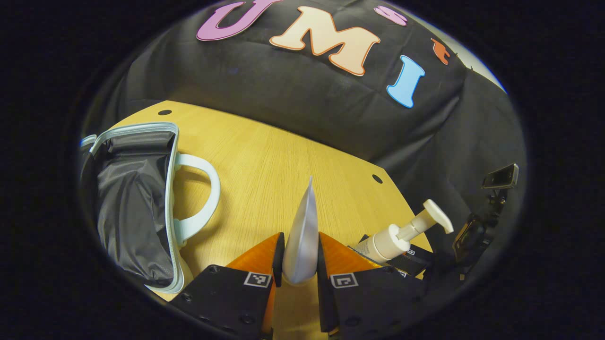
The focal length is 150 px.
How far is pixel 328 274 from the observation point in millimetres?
72

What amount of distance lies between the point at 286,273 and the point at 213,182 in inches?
6.23

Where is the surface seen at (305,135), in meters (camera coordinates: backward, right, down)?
(-0.561, 0.013, -0.162)

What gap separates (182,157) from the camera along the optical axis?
0.171 meters

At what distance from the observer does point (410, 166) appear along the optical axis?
65.4 centimetres

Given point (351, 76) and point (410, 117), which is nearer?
point (351, 76)

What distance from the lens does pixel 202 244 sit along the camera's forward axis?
0.465 ft

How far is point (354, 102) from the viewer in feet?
1.554

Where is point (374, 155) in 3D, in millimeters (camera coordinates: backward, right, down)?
(-628, 329, -92)

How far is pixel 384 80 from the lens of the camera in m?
0.399

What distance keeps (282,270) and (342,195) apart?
29.7cm

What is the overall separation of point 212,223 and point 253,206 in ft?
0.246

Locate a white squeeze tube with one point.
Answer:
(302, 231)

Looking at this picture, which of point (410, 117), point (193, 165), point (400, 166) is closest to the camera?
point (193, 165)

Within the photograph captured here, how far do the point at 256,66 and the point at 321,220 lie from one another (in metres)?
0.532

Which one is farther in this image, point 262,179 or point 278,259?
point 262,179

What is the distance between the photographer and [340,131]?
551 millimetres

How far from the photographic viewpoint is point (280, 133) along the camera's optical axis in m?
0.505
